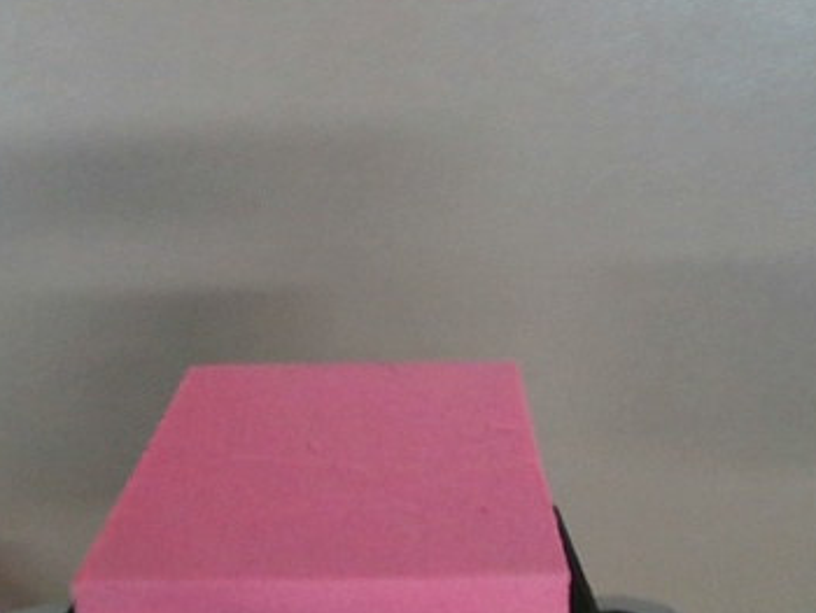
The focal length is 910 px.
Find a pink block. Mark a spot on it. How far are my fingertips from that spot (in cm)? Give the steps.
Where the fingertips would meet: pixel (349, 539), depth ~ 16.4 cm
Pink block: pixel (322, 579), depth ~ 10.5 cm
Forward = object depth - fingertip depth = 10.5 - 16.4 = -5.9 cm
Right of the fingertips ~ 0.1 cm
Down from the fingertips ~ -1.7 cm
Total distance = sqrt(forward**2 + right**2 + down**2) = sqrt((-5.9)**2 + 0.1**2 + (-1.7)**2) = 6.1 cm
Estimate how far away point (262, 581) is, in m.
0.105
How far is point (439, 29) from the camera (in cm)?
29.9
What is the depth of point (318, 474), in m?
0.127
